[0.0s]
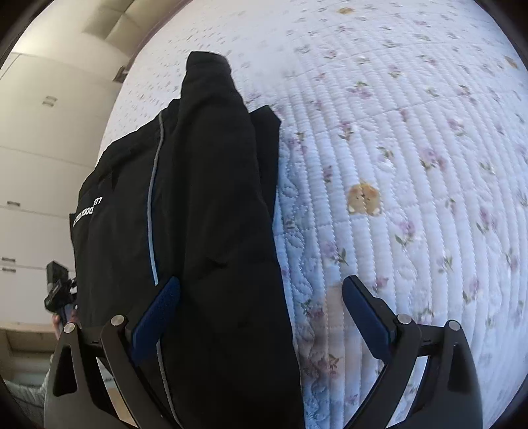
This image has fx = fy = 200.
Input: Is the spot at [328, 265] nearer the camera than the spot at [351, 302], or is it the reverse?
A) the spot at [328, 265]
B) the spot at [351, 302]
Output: B
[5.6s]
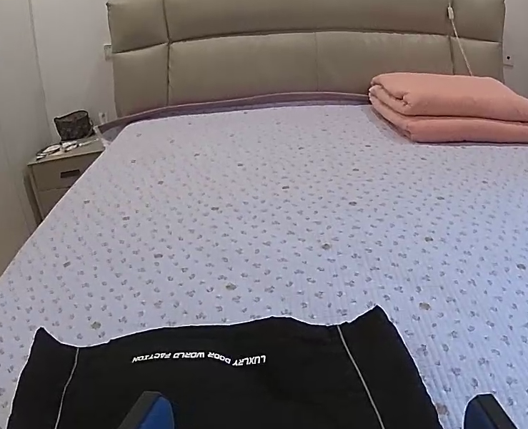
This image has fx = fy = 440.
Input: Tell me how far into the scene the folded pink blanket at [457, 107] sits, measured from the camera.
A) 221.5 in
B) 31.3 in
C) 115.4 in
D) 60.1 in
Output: D
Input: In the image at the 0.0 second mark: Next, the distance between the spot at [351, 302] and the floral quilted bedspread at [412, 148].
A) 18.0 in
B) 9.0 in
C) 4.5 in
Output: C
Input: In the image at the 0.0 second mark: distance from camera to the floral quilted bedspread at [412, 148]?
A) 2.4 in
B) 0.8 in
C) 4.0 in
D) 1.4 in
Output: C
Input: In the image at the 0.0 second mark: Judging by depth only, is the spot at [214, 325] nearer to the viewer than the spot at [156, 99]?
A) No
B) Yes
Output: B
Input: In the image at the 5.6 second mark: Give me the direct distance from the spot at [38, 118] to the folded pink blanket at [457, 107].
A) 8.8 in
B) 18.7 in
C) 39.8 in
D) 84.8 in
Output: D
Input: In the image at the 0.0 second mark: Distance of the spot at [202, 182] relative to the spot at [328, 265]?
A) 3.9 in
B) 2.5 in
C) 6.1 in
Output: A
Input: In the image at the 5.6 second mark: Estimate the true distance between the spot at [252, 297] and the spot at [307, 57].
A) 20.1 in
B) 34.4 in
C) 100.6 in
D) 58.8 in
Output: D
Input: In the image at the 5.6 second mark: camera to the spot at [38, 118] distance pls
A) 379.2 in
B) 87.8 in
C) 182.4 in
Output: B
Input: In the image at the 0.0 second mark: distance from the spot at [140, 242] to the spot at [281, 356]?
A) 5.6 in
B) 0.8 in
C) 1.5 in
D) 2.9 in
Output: A
